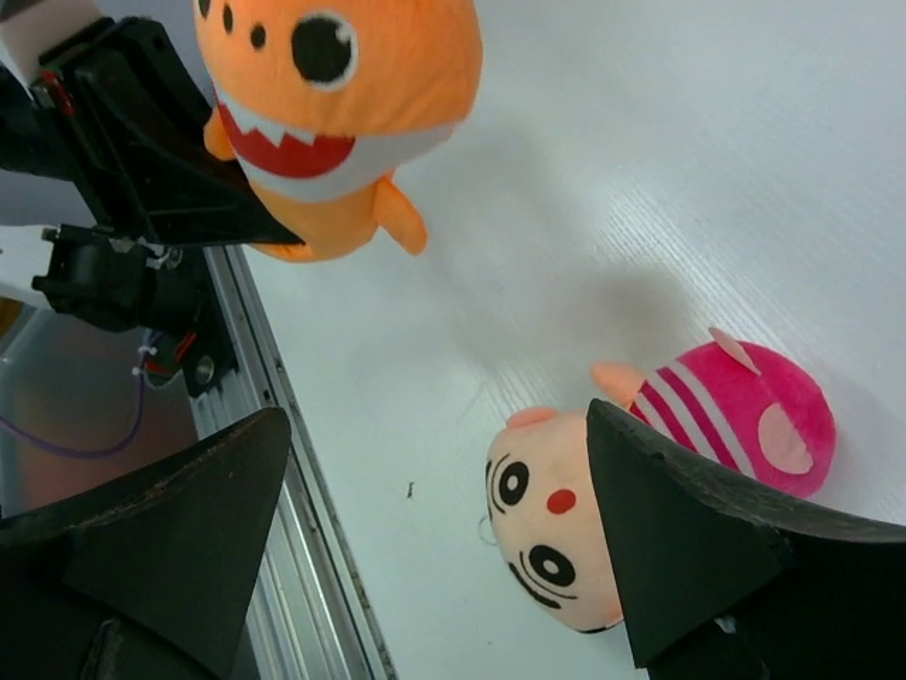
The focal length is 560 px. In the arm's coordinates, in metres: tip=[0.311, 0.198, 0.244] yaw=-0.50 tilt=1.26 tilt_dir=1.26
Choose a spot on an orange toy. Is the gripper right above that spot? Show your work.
Orange toy: at (337, 91)
Going straight down, the gripper lands at: (643, 481)
Error right in the picture ≈ -0.030 m
Error up in the picture ≈ 0.113 m
Picture right, in the arm's axes = (cos(yaw), sin(yaw)) = (cos(-0.50), sin(-0.50)) = (0.878, -0.479)
Picture up, in the arm's axes = (-sin(yaw), cos(yaw)) = (0.479, 0.878)
Move = error right × picture right + error up × picture up = -0.030 × (0.878, -0.479) + 0.113 × (0.479, 0.878) = (0.028, 0.114) m
New position = tip + move = (0.311, 0.198) + (0.028, 0.114) = (0.339, 0.312) m
Distance to move = √(0.028² + 0.114²) = 0.117 m
Lined up (within 0.02 m)? 0.117 ≥ 0.02, so no
